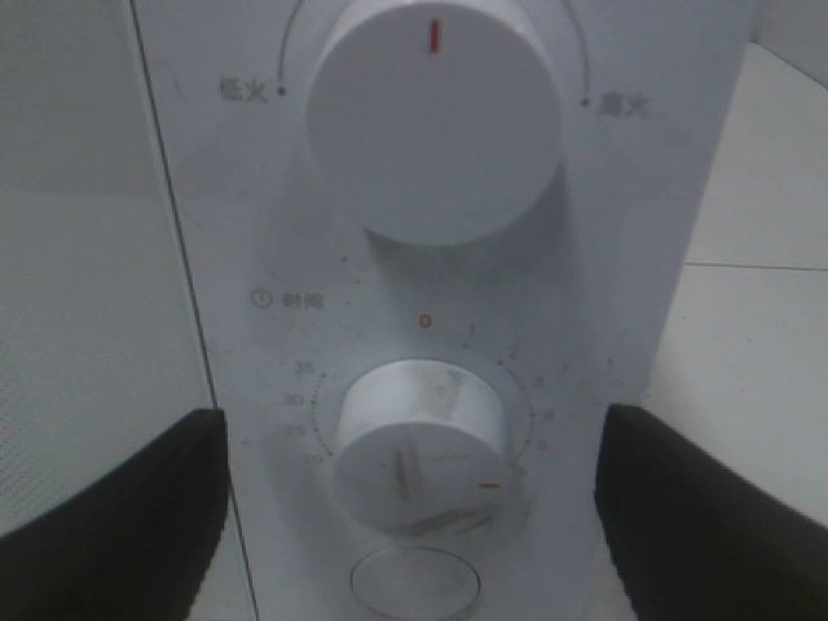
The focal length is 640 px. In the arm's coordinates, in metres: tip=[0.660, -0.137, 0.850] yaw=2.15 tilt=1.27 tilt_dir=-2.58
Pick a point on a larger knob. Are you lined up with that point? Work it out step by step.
Larger knob: at (436, 123)
Spot straight below the gripper: (412, 473)
Offset right in the image ~ -0.003 m
Offset up in the image ~ 0.009 m
Image right, in the arm's axes = (cos(yaw), sin(yaw)) = (cos(2.15), sin(2.15)) = (-0.547, 0.837)
Image up, in the arm's axes = (-sin(yaw), cos(yaw)) = (-0.837, -0.547)
Move = offset right * image right + offset up * image up = -0.003 * (-0.547, 0.837) + 0.009 * (-0.837, -0.547) = (-0.006, -0.007) m
Goal = tip + move = (0.660, -0.137) + (-0.006, -0.007) = (0.654, -0.144) m
Length of the move = sqrt((-0.006)**2 + (-0.007)**2) = 0.009 m
Lined up (within 0.02 m)? 0.009 < 0.02, so yes
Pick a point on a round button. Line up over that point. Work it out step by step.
Round button: at (414, 581)
Spot straight below the gripper: (412, 473)
Offset right in the image ~ 0.006 m
Offset up in the image ~ 0.014 m, ignoring height (the point only appears below the landing spot because of the viewpoint)
Image right, in the arm's axes = (cos(yaw), sin(yaw)) = (cos(2.15), sin(2.15)) = (-0.547, 0.837)
Image up, in the arm's axes = (-sin(yaw), cos(yaw)) = (-0.837, -0.547)
Move = offset right * image right + offset up * image up = 0.006 * (-0.547, 0.837) + 0.014 * (-0.837, -0.547) = (-0.015, -0.003) m
Goal = tip + move = (0.660, -0.137) + (-0.015, -0.003) = (0.645, -0.140) m
Length of the move = sqrt((-0.015)**2 + (-0.003)**2) = 0.015 m
Lined up before moving (within 0.02 m)? 0.015 < 0.02, so yes
